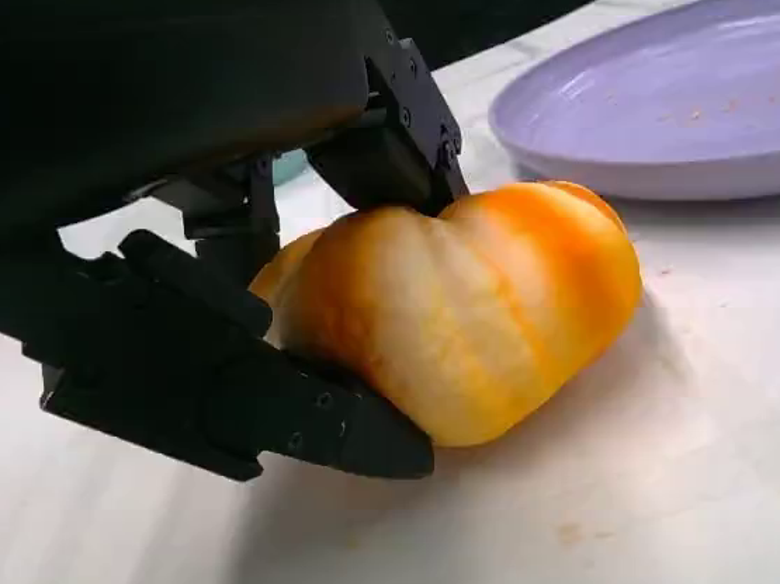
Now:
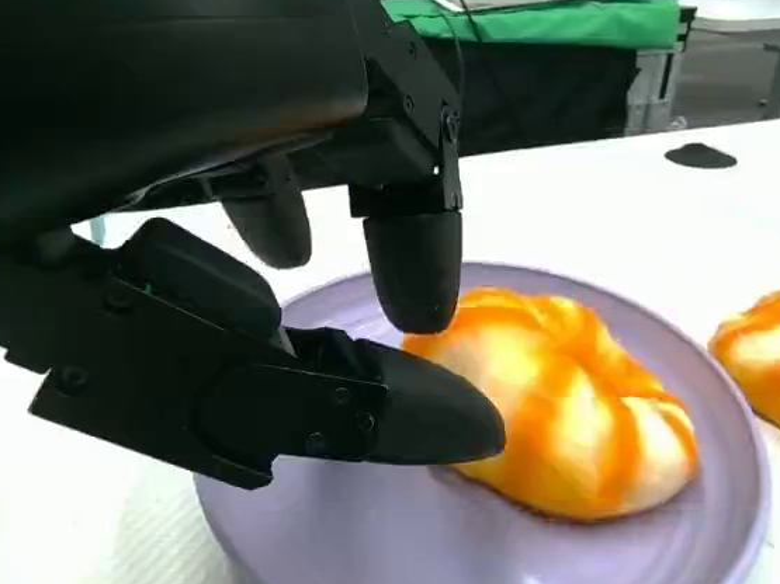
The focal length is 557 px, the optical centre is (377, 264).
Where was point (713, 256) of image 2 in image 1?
out of view
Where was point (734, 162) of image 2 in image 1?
out of view
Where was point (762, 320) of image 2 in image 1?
out of view
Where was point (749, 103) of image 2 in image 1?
out of view
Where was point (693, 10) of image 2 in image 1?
out of view
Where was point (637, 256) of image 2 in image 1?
out of view
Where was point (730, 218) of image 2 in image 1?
out of view
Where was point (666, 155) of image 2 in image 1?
out of view
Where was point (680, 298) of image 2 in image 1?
out of view
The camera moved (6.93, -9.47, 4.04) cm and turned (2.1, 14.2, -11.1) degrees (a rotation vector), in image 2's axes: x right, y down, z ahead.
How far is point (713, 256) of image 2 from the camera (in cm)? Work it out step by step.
Same point in image 1: out of view, so can't triangulate
Estimated depth ~ 34.9 cm
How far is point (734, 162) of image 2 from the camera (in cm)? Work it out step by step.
Same point in image 1: out of view, so can't triangulate
Estimated depth ~ 50.0 cm
